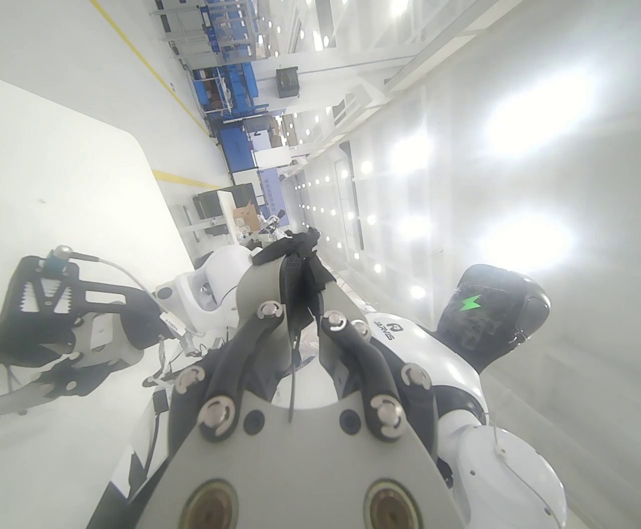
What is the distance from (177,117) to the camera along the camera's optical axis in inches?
144.28

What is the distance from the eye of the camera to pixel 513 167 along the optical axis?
3.418m

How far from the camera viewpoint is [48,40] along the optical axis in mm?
1415

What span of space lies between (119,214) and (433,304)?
585.1cm

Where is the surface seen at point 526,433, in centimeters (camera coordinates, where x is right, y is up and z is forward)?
(349.9, -272.6, 357.3)

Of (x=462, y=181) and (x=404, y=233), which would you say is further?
(x=404, y=233)

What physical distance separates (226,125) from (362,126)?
3.847 m

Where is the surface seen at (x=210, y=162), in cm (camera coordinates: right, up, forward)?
(-225.4, 230.1, 512.1)

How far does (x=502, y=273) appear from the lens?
52.5cm

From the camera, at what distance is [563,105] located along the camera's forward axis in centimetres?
284.3

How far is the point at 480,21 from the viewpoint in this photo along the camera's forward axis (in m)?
3.468

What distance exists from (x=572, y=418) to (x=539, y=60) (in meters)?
5.020

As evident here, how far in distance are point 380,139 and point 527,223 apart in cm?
392.1

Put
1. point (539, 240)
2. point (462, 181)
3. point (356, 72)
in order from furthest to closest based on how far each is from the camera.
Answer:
point (356, 72), point (462, 181), point (539, 240)

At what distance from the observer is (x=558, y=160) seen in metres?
2.969

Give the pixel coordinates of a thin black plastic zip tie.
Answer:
[292, 385]

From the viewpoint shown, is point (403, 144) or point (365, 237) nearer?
point (403, 144)

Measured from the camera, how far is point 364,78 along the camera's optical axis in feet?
18.882
